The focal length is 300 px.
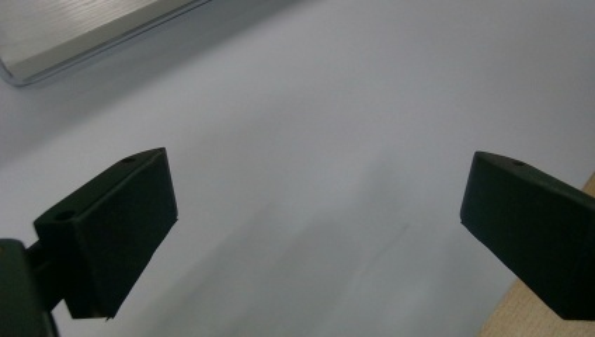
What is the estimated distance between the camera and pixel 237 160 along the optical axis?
14.5cm

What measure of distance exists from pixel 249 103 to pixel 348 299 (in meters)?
0.108

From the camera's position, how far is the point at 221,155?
0.147 meters

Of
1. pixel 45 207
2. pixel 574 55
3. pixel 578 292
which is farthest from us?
pixel 574 55

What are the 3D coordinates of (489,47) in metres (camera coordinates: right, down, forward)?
(0.124, -0.078, 0.194)

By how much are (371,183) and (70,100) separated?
0.164 m

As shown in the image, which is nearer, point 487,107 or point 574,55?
point 487,107

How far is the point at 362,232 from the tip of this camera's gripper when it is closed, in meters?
0.032

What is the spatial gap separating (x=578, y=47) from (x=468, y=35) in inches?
2.78

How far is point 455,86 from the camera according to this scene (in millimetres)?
175

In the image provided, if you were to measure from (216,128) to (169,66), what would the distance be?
5.6 centimetres

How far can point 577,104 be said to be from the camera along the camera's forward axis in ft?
0.562

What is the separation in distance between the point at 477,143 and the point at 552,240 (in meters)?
0.101

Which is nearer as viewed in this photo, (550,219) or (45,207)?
(550,219)

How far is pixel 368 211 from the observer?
0.441 ft

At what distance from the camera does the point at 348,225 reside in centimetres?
13.1

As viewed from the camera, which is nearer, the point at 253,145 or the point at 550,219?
the point at 550,219

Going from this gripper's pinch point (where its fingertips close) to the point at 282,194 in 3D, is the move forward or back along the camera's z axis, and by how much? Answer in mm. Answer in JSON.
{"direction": "forward", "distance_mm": 25}

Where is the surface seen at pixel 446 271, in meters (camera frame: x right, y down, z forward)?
(0.061, 0.042, 0.122)

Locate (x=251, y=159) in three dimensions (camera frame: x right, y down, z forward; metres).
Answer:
(-0.021, -0.004, 0.146)

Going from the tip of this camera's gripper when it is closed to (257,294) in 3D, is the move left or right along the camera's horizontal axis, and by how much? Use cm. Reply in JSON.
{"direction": "left", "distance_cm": 2.5}

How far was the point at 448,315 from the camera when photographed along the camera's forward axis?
11.4 centimetres

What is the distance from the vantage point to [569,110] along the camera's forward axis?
16.9 centimetres

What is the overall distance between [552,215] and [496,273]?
7.0 centimetres

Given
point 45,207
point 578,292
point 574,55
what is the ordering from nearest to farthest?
point 578,292 → point 45,207 → point 574,55

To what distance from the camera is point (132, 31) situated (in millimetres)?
185

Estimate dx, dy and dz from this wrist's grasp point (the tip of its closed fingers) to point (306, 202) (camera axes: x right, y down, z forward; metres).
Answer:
(-0.006, 0.009, 0.023)
